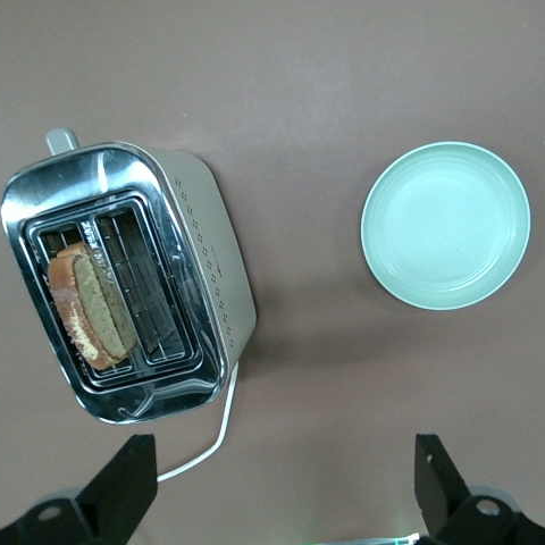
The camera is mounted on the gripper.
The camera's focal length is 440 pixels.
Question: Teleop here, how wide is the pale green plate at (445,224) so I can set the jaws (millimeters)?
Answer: It's about 201 mm across.

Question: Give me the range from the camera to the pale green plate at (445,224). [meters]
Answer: Somewhere near 0.538 m.

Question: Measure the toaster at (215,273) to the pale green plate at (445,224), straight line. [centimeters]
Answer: It's about 28.7 cm.

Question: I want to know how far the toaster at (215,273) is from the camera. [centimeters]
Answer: I'd say 42.3 cm.

